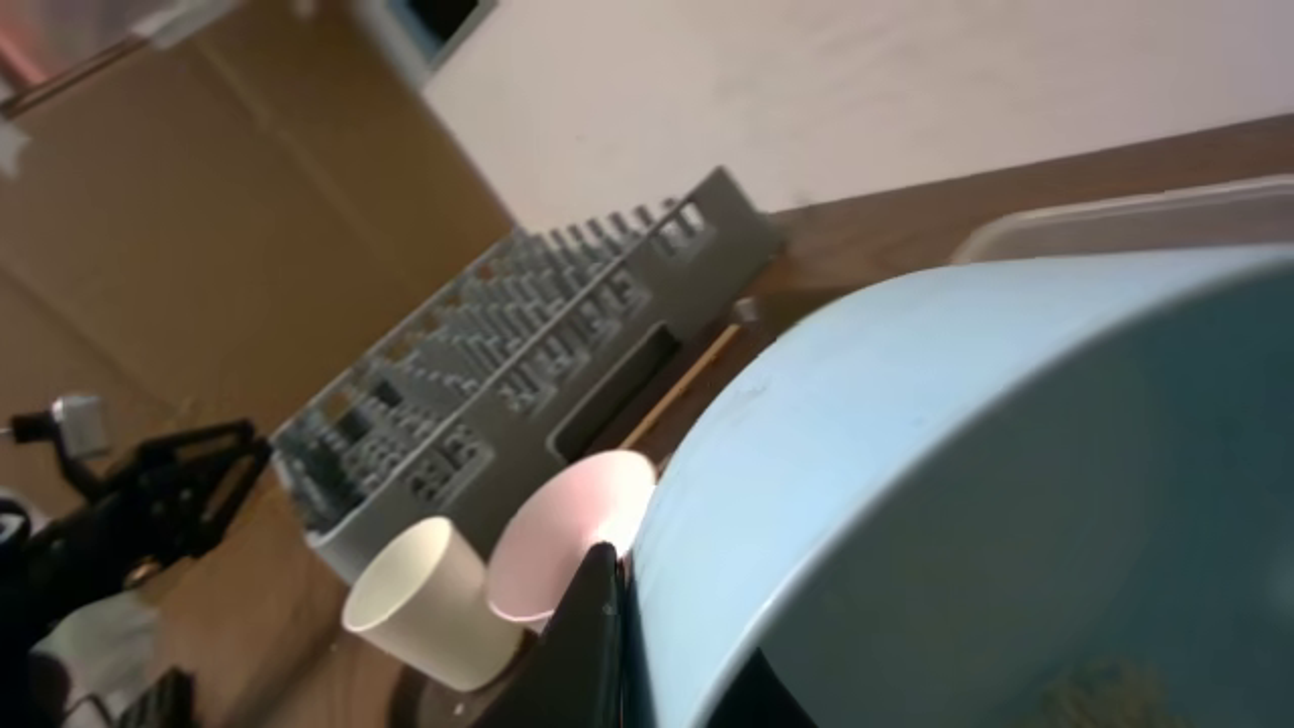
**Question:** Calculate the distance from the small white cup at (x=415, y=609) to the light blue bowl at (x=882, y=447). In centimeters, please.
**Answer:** About 34.2 centimeters.

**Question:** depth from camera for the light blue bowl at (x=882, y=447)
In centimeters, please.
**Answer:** About 6.2 centimeters.

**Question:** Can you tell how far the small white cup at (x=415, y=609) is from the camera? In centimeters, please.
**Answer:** About 34.7 centimeters.

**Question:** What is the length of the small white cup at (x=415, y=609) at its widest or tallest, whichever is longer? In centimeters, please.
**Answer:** About 10.2 centimeters.

